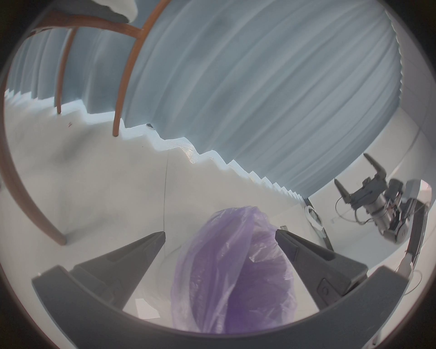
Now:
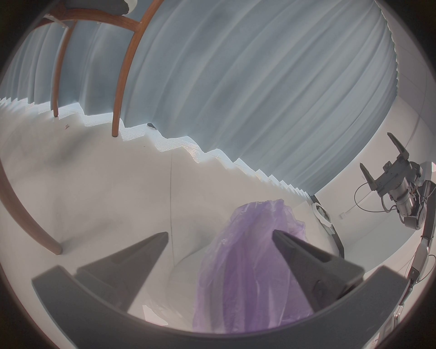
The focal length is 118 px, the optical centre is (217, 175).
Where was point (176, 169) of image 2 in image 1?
[172, 169]
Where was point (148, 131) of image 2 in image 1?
[147, 131]
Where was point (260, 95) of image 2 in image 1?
[256, 101]
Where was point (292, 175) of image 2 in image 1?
[285, 178]
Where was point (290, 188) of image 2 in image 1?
[283, 190]
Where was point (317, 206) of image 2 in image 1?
[310, 210]
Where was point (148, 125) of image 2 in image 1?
[147, 125]
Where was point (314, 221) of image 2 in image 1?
[305, 224]
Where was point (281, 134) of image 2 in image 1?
[275, 139]
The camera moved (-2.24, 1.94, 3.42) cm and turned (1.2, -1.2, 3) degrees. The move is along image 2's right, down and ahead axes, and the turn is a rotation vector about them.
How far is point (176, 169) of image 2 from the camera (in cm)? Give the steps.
In image 1: (172, 169)
Lens distortion: small
Without the rotation = (172, 169) rotated by (-1.2, 1.2, -3) degrees = (175, 174)
Shift in y = 174 - 169 = 5 px, too small to triangulate
Estimated depth ~ 47.8 cm
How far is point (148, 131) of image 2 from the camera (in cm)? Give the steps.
In image 1: (147, 131)
Lens distortion: too large to triangulate
Estimated depth ~ 53.2 cm
